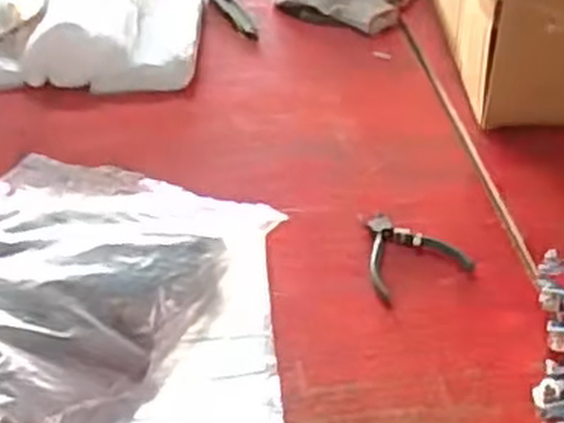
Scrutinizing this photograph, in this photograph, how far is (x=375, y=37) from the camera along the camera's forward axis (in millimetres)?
1126

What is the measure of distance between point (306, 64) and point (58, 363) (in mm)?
555

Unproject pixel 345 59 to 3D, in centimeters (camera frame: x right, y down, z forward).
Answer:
(7.8, -18.7, 106.6)

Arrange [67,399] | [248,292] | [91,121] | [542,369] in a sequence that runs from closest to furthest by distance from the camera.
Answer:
[67,399] → [542,369] → [248,292] → [91,121]

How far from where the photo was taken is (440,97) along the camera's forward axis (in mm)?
987

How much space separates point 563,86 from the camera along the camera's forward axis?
0.899 m

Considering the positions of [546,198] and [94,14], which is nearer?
[546,198]

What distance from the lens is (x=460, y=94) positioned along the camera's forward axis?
994 mm

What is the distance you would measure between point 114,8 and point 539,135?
0.507 meters

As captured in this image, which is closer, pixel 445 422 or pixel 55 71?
pixel 445 422

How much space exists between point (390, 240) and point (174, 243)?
20.2 centimetres

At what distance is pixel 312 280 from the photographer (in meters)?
0.754

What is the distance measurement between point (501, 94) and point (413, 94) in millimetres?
125

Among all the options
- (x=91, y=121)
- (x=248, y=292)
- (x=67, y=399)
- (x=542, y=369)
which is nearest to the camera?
(x=67, y=399)

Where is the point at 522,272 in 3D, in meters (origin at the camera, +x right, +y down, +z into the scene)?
(0.210, 0.053, 0.752)

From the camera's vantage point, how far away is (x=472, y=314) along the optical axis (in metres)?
0.722

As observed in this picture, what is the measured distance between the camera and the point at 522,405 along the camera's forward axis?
0.643m

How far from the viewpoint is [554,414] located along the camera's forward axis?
617 mm

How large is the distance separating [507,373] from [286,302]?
18.9cm

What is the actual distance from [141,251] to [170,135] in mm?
264

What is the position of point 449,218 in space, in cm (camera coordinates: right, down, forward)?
(15.9, 0.7, 81.9)

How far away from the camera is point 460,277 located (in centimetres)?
75.9
